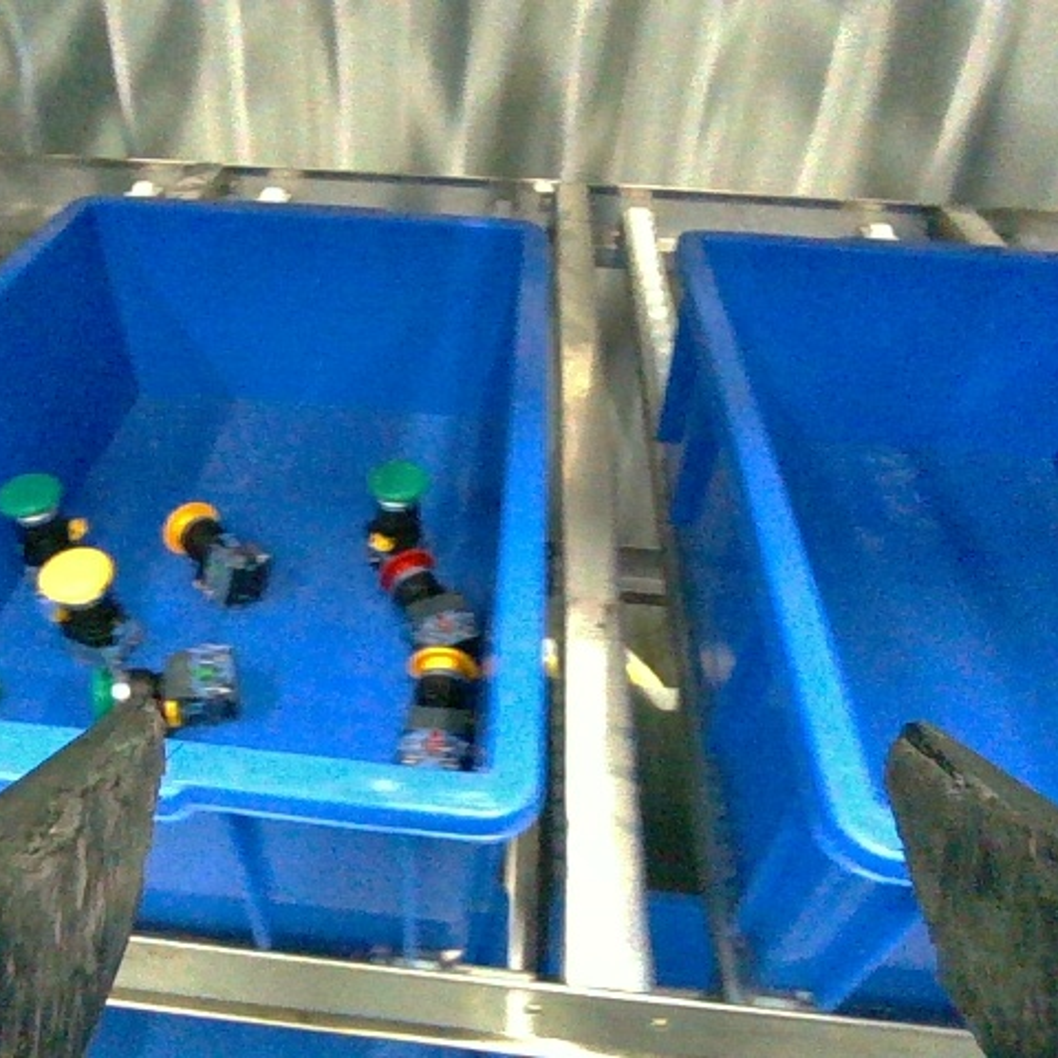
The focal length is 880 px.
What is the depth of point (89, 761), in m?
0.084
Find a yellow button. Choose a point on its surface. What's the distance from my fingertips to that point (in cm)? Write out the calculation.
Where the fingertips would meet: pixel (514, 727), depth ≈ 10.2 cm
Yellow button: pixel (78, 576), depth ≈ 48.5 cm
Forward = object depth − fingertip depth = 48.5 − 10.2 = 38.3 cm
Right of the fingertips ≈ -20.8 cm
Down from the fingertips ≈ -0.3 cm
Total distance = √(forward² + right² + down²) = √(38.3² + (-20.8)² + (-0.3)²) = 43.6 cm
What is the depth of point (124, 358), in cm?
72.2
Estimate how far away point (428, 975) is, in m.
0.381
